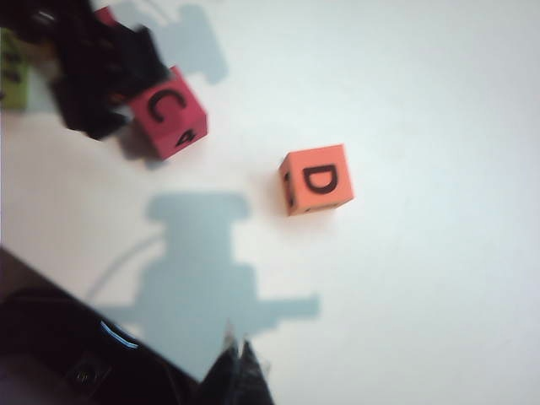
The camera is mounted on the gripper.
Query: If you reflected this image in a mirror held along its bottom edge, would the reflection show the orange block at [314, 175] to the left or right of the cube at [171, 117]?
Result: right
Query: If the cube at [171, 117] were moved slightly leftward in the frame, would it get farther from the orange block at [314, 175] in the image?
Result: yes
